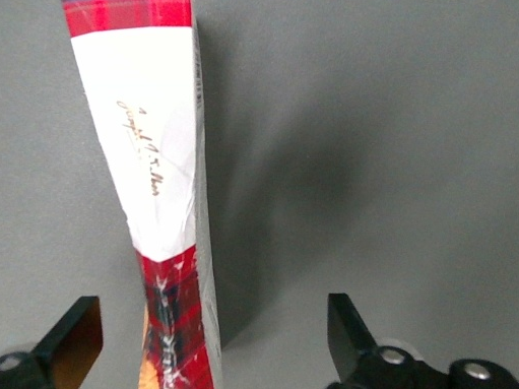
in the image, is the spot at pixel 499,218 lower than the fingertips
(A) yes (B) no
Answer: (B) no
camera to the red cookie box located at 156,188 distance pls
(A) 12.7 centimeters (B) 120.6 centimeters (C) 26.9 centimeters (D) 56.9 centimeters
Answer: (A) 12.7 centimeters
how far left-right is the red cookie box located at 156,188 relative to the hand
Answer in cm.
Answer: left 1.5 centimeters
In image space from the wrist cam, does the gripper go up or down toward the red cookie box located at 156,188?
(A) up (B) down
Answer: (A) up
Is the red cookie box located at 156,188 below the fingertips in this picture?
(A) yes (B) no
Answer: (B) no
